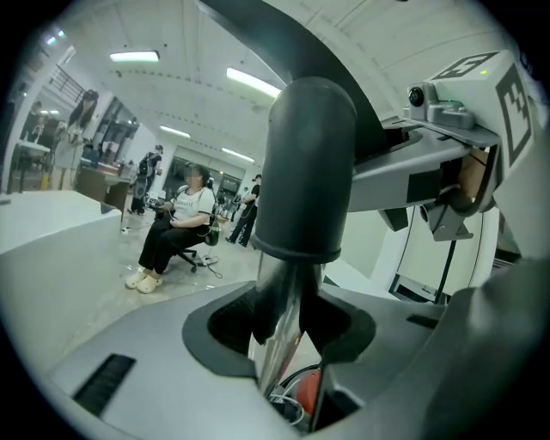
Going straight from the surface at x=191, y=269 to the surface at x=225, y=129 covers 13.1 feet.
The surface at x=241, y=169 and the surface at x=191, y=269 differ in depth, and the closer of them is the surface at x=191, y=269.
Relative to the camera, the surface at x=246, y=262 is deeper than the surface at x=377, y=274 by 3.3 feet.
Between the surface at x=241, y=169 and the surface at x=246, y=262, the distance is 13.3 feet.
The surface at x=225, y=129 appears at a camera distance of 11.2 feet.
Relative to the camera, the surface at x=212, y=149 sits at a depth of 15.1 feet.
